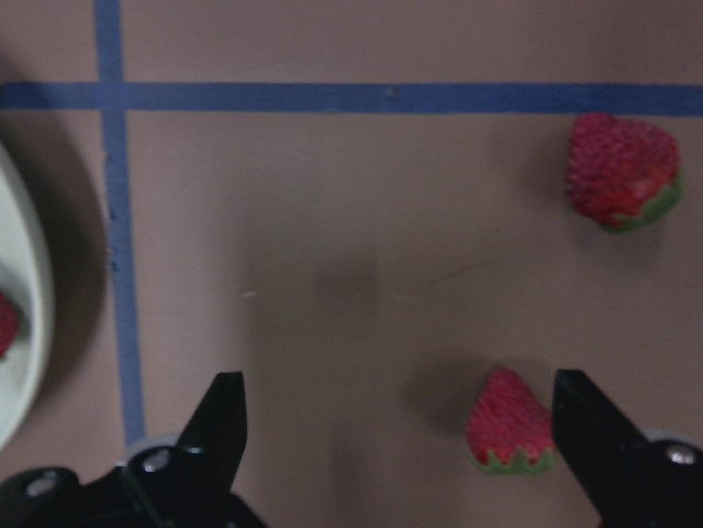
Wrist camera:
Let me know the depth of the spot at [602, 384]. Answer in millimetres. The distance between the lens and the spot at [602, 384] is 192 millimetres.
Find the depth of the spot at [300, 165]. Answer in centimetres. The spot at [300, 165] is at a depth of 18.2 centimetres.
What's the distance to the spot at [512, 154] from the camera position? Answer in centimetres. In this image, the depth of the spot at [512, 154] is roughly 17.4 centimetres.
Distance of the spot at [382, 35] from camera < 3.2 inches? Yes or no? no
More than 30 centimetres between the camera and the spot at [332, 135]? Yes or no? no
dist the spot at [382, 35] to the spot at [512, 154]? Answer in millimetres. In the real scene, the spot at [382, 35] and the spot at [512, 154] are separated by 58 millimetres, point to point.
